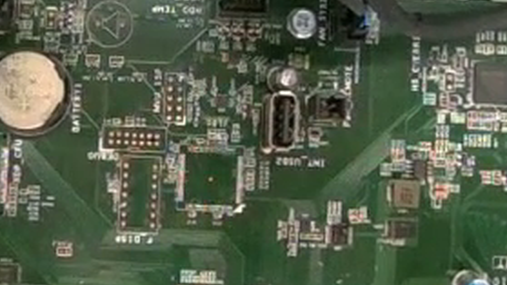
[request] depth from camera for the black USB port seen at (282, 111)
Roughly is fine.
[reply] about 18 cm
